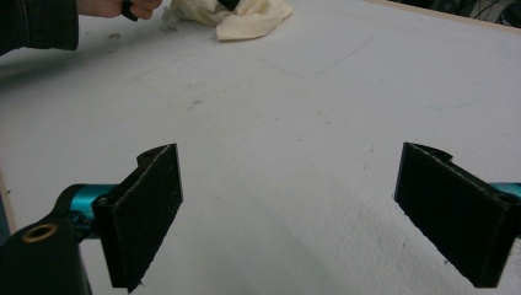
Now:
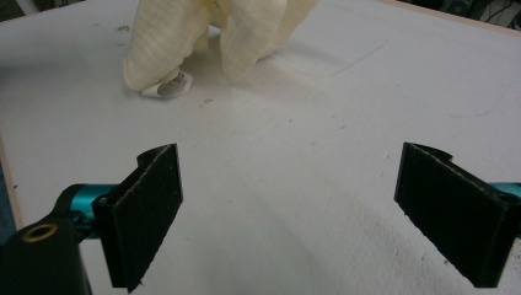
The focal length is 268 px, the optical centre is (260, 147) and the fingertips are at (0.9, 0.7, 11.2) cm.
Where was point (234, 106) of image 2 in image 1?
[222, 107]
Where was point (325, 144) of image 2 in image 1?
[310, 140]
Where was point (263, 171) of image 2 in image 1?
[250, 167]
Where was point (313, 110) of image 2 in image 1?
[299, 107]
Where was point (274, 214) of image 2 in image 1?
[260, 208]
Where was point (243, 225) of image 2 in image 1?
[231, 220]
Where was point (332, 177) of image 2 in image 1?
[316, 171]
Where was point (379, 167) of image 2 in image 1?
[362, 160]
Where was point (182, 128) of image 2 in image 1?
[172, 129]
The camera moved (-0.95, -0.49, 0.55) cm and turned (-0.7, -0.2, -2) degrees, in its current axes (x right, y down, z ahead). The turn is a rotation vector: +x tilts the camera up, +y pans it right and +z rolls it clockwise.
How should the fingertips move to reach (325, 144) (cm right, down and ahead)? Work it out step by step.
Same point in image 1: (310, 140)
Lens distortion: small
Without the rotation = (310, 140) rotated by (0.7, 0.2, 2) degrees = (311, 138)
Parallax in x = 311 − 325 = -14 px
Pixels from centre = 311 − 260 = 51 px
Depth = (focal length × move right − pixels from centre × move ahead) / parallax = (268 × (-0.95) − 51 × 0.55) / (-14) = (-254.6 − 28.05) / (-14) = -282.65 / (-14) = 20.2 cm
Right of the camera = (x − centre x) × depth / focal length = (325 − 260) × 20.2 / 268 = 4.9 cm
Down from the camera = (y − centre y) × depth / focal length = (144 − 147) × 20.2 / 268 = -0.2 cm
From the fingertips = (right, down, depth) − fingertips = (4.9, -0.2, 20.2) − (0.9, 0.7, 11.2) = (4.0, -0.9, 9.0) cm
Would closing now pinch that exact spot? no
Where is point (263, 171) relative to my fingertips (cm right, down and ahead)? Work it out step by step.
Same point in image 1: (250, 167)
Lens distortion: small
Without the rotation = (250, 167) rotated by (0.7, 0.2, 2) degrees = (250, 163)
Parallax in x = 250 − 263 = -13 px
Pixels from centre = 250 − 260 = -10 px
Depth = (focal length × move right − pixels from centre × move ahead) / parallax = (268 × (-0.95) − (-10) × 0.55) / (-13) = (-254.6 − (-5.5)) / (-13) = -249.1 / (-13) = 19.2 cm
Right of the camera = (x − centre x) × depth / focal length = (263 − 260) × 19.2 / 268 = 0.2 cm
Down from the camera = (y − centre y) × depth / focal length = (171 − 147) × 19.2 / 268 = 1.7 cm
From the fingertips = (right, down, depth) − fingertips = (0.2, 1.7, 19.2) − (0.9, 0.7, 11.2) = (-0.7, 1.0, 8.0) cm
Would closing now pinch that exact spot? no
